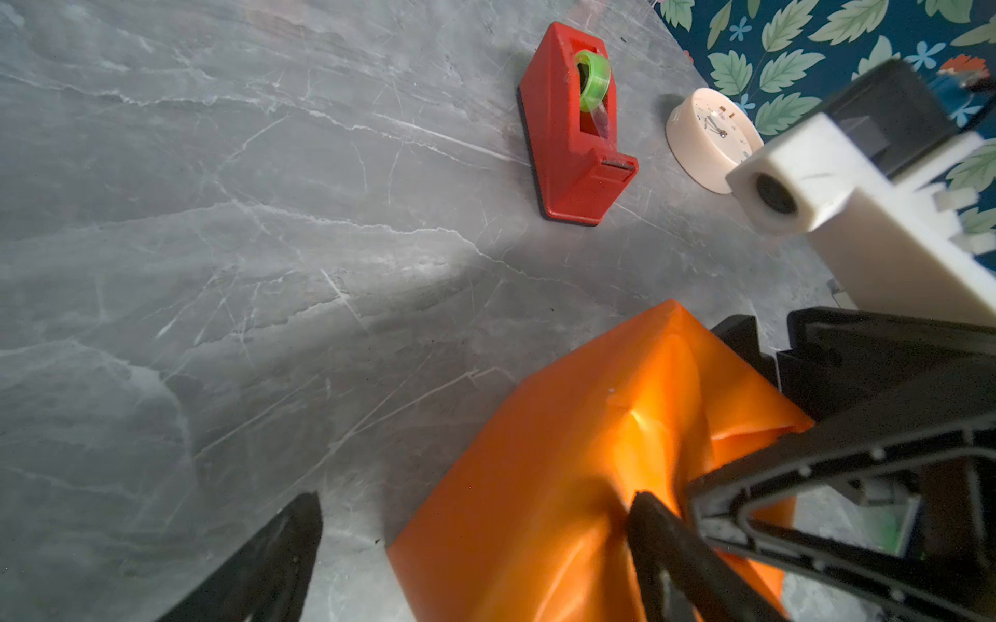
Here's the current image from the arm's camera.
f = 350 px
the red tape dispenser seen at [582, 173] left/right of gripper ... Right.
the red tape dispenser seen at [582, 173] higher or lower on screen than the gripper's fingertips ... Higher.
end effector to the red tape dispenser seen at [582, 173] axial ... 226 mm.
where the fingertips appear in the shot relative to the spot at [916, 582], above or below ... Above.
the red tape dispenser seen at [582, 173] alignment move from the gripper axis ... Right 85 mm; up 58 mm.
